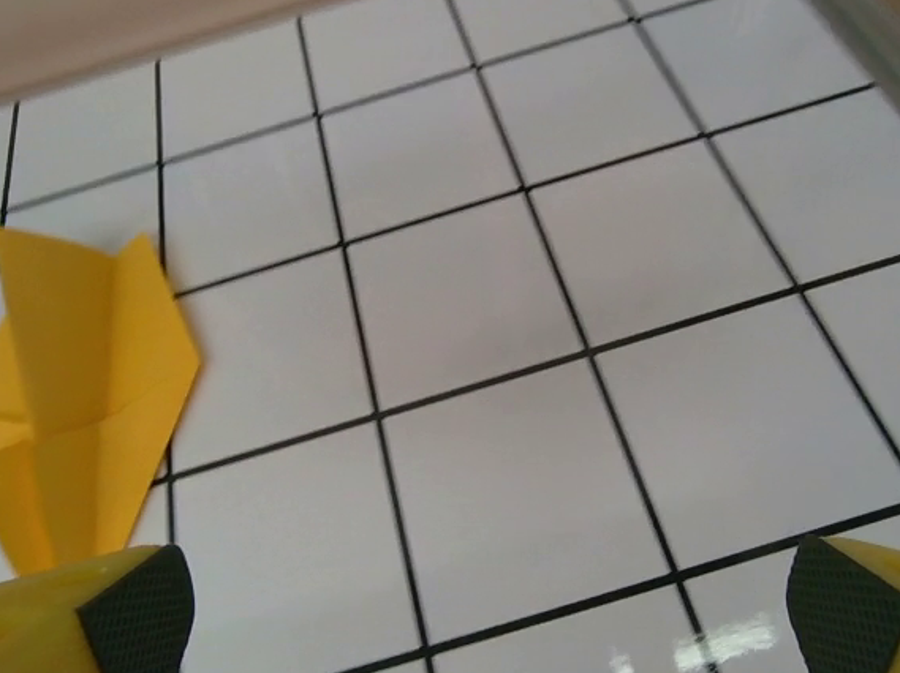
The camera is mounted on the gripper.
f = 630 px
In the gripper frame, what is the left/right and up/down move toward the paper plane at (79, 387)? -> Left 192 mm, then down 78 mm.
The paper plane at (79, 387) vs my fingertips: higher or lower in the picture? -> Higher.
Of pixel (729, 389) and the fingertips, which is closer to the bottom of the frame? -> The fingertips.
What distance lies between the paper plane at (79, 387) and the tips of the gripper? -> 280 mm.
